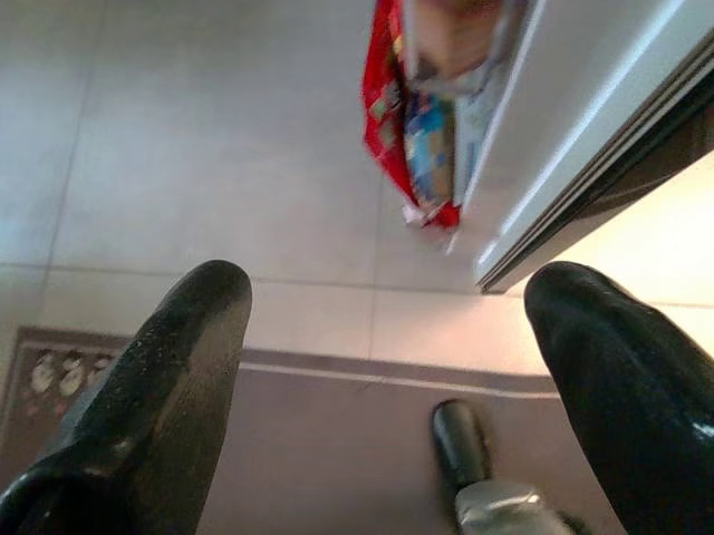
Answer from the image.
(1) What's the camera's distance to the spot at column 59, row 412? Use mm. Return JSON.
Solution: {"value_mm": 696}
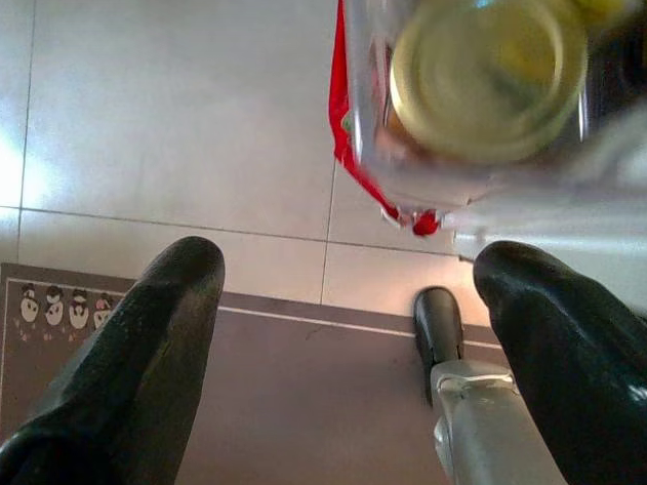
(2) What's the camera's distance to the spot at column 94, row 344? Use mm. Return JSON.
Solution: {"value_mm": 62}
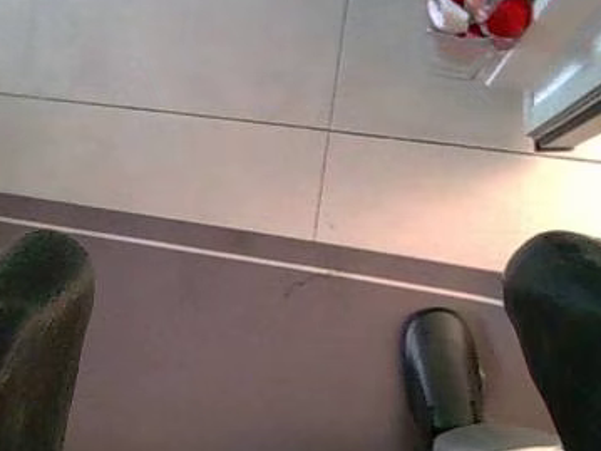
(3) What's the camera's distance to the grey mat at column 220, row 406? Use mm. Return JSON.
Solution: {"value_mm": 673}
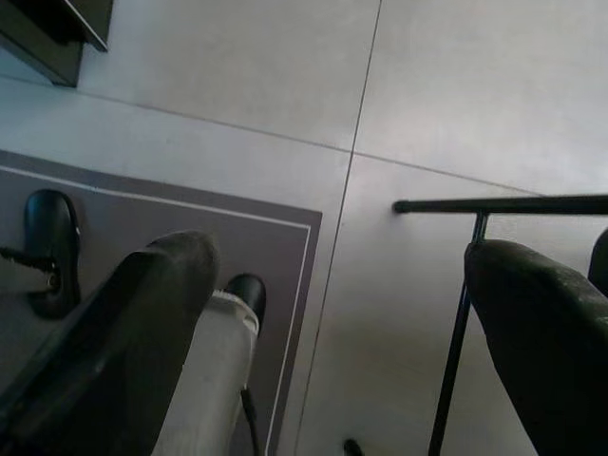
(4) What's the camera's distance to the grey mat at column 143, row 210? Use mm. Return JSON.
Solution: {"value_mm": 627}
